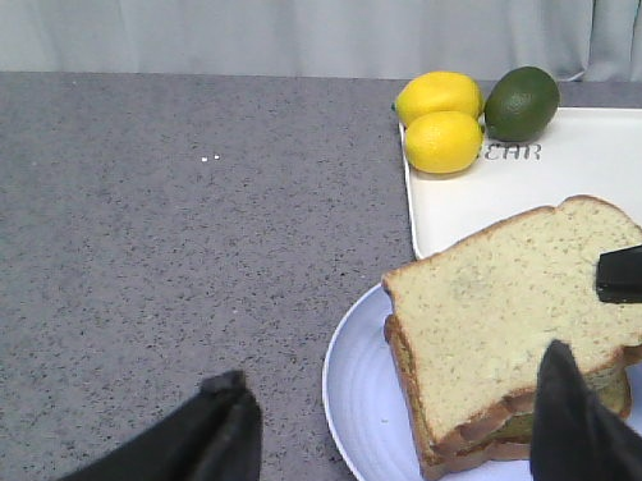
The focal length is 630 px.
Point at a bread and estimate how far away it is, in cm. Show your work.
Position in the image: (481, 306)
Edges: (398, 374), (622, 304)
Size in the image = √((622 - 398)² + (374 - 304)²) = 235 px
Actual size ≈ 13.8 cm
Depth = focal length × actual size / size in the image = 630 × 13.8 / 235 = 37.0 cm
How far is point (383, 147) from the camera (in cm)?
63.0
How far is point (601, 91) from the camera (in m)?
0.753
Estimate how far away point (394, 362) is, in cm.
40.4
